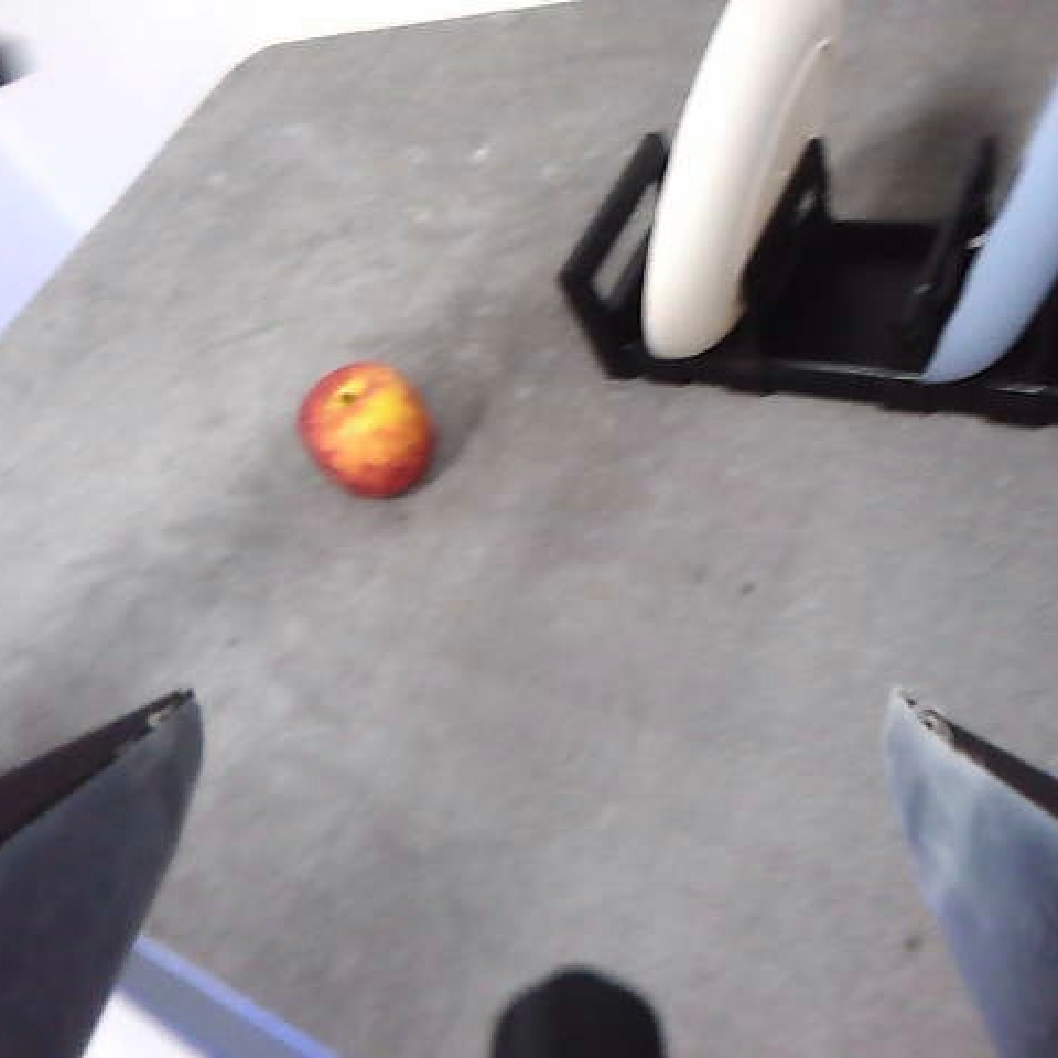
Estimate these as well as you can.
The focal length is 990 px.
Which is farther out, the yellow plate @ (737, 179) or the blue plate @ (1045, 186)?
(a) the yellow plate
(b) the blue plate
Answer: a
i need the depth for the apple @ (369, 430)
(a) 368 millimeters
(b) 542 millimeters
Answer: b
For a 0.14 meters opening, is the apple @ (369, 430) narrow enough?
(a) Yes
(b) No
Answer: a
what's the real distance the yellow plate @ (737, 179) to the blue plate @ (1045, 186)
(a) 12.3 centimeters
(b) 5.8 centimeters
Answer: a
